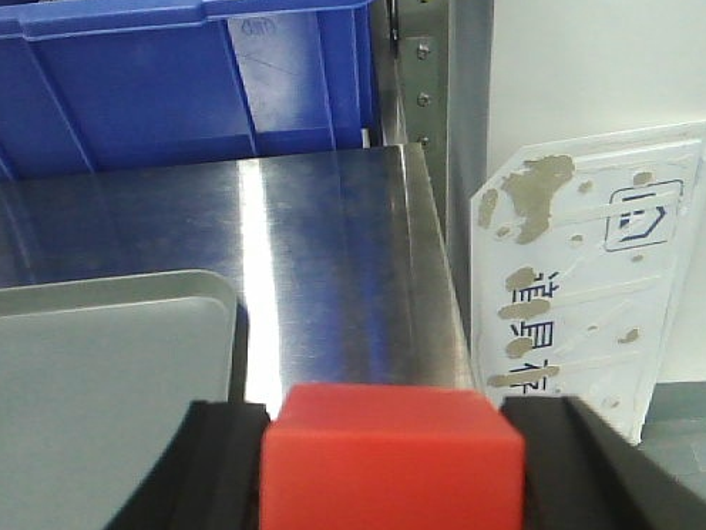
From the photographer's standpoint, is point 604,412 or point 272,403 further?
point 604,412

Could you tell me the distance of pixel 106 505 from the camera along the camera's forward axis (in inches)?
13.80

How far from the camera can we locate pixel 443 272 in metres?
0.44

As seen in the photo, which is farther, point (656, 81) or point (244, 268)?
point (656, 81)

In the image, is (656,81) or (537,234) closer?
(656,81)

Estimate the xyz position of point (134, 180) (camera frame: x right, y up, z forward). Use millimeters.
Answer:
(-173, 68, 567)

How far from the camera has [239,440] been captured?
9.8cm

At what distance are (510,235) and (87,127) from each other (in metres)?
0.55

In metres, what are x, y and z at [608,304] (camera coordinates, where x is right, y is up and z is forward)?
(0.367, -0.056, 1.000)

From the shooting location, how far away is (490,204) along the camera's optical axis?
35.23 inches

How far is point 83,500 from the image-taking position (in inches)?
13.93

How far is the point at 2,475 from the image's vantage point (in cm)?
37.2

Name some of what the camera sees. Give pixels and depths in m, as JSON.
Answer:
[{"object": "red block", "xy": [386, 458], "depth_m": 0.085}]

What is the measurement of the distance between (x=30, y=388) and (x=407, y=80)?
44.4 centimetres

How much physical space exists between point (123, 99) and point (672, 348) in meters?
0.94

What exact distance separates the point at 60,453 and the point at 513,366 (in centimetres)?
80.6

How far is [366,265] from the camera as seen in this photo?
45.2cm

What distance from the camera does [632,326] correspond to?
104.9 cm
